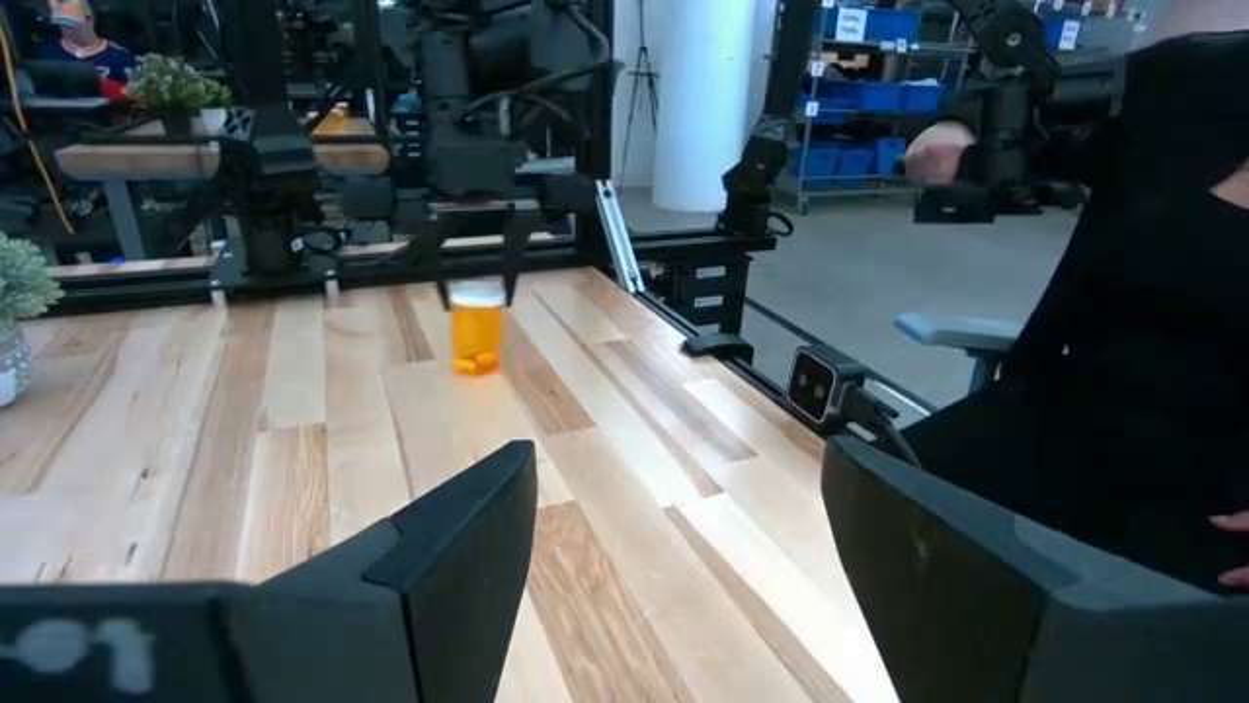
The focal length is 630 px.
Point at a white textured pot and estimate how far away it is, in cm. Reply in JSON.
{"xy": [14, 350], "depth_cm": 43.6}
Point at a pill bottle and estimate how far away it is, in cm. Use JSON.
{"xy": [479, 299], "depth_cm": 51.6}
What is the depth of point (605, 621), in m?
0.300
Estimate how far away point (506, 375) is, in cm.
52.7
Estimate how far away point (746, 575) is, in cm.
33.2
